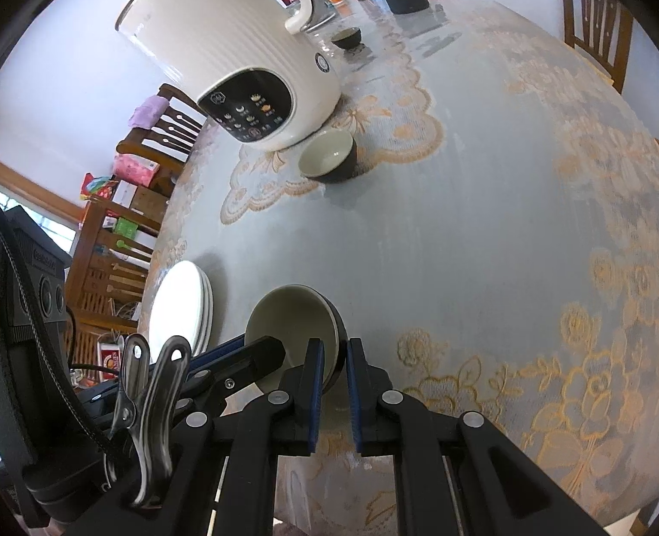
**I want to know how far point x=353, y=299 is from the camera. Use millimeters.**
That's 199 mm.

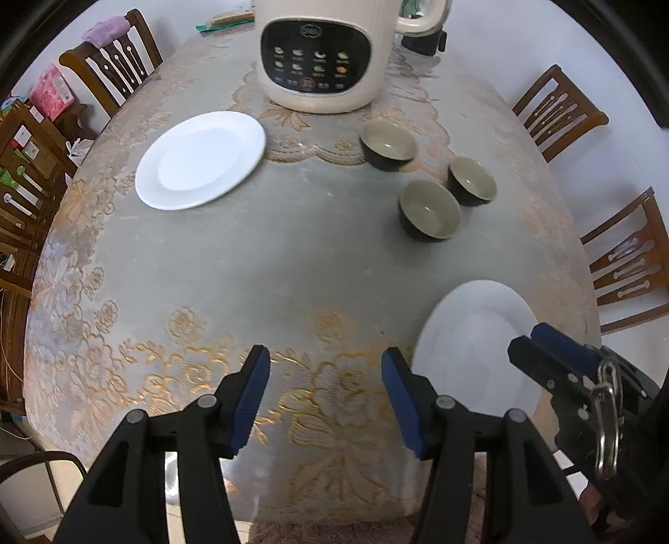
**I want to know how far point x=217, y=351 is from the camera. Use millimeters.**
That's 177 mm.

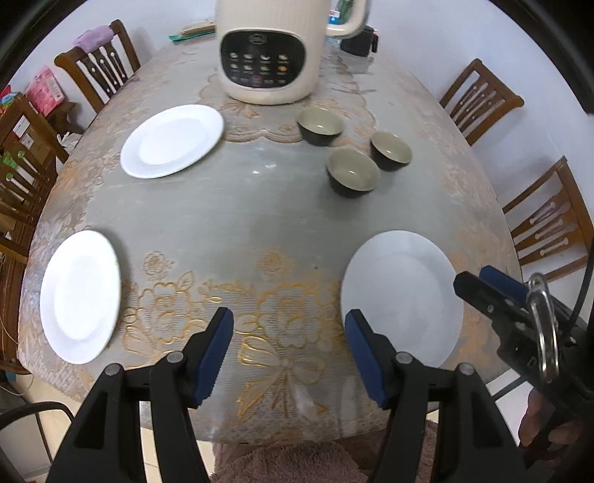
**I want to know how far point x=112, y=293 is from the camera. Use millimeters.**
That's 168 mm.

